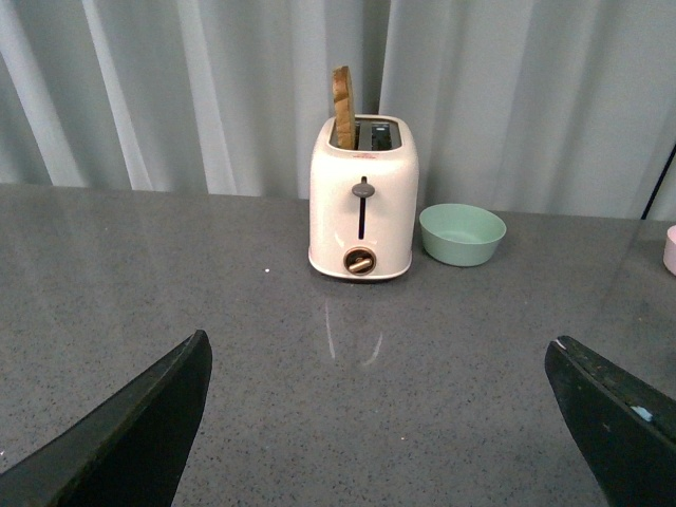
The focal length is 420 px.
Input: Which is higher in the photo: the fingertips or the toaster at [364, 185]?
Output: the toaster at [364, 185]
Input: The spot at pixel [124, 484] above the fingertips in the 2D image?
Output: no
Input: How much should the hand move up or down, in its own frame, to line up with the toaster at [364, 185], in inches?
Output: 3.4 inches down
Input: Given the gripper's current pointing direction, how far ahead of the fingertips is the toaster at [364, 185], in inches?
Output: 13.8 inches
